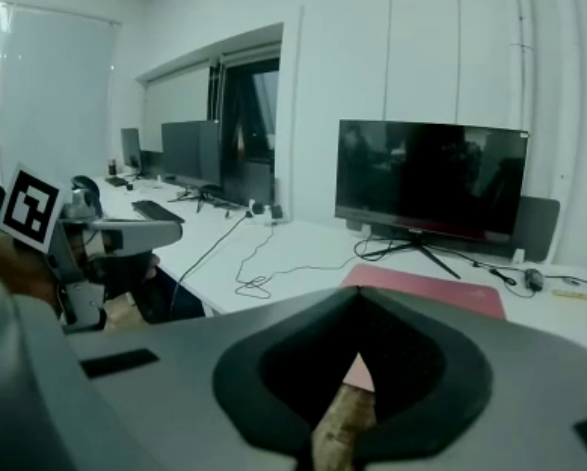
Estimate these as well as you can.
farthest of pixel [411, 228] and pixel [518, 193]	Pixel [411, 228]
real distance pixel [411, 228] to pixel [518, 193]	363 millimetres
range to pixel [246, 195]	1284 millimetres
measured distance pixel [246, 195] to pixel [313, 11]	1042 millimetres
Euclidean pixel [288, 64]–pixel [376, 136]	706 millimetres
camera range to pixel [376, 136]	663 millimetres
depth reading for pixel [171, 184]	1848 millimetres
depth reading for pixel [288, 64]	978 millimetres
